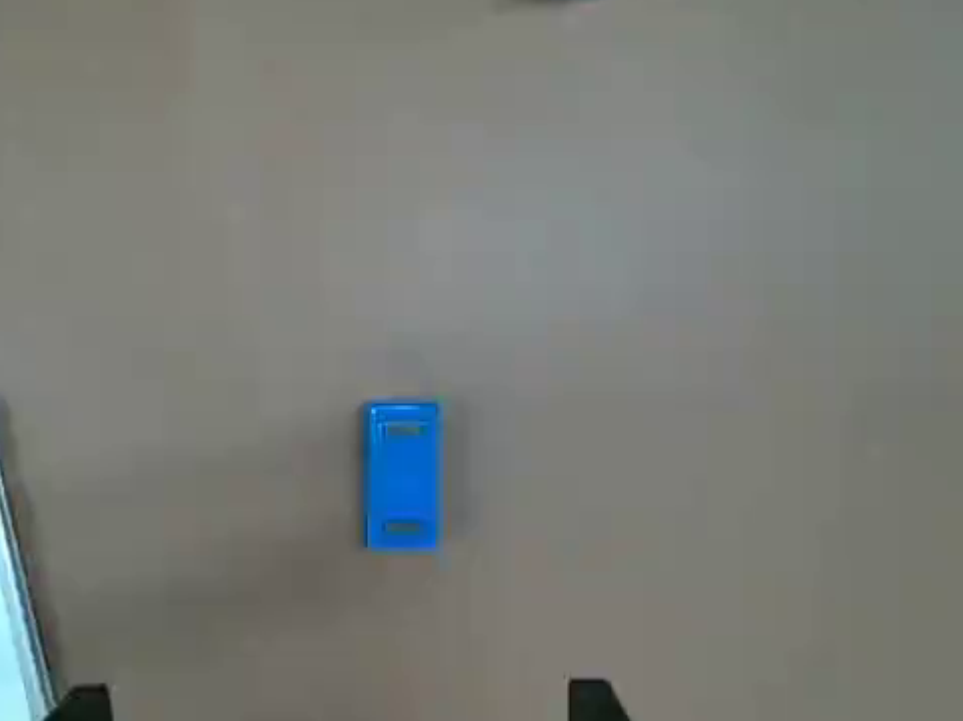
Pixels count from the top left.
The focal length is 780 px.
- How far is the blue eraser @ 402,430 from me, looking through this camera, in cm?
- 55.5 cm
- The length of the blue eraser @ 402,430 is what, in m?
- 0.110 m
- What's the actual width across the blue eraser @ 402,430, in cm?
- 5.5 cm
